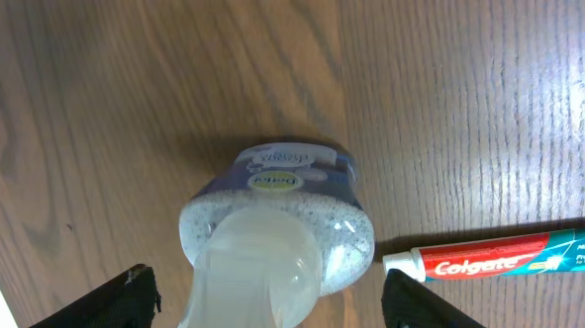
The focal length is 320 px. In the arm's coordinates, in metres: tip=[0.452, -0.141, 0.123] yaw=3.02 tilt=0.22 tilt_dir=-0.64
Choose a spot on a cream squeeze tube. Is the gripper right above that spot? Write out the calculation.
Cream squeeze tube: at (548, 252)
Going straight down, the gripper lands at: (264, 294)
Gap right in the picture ≈ 0.149 m
Gap up in the picture ≈ -0.039 m (measured in the arm's xy plane; from this camera angle, the point appears above the landing spot)
Picture right, in the arm's axes = (cos(yaw), sin(yaw)) = (cos(3.02), sin(3.02)) = (-0.993, 0.121)
Picture up, in the arm's axes = (-sin(yaw), cos(yaw)) = (-0.121, -0.993)
Move = gap right × picture right + gap up × picture up = 0.149 × (-0.993, 0.121) + (-0.039) × (-0.121, -0.993) = (-0.143, 0.057) m
Goal = tip + move = (0.452, -0.141) + (-0.143, 0.057) = (0.309, -0.084) m
Length of the move = √((-0.143)² + 0.057²) = 0.154 m
Lined up (within 0.02 m)? 0.154 ≥ 0.02, so no
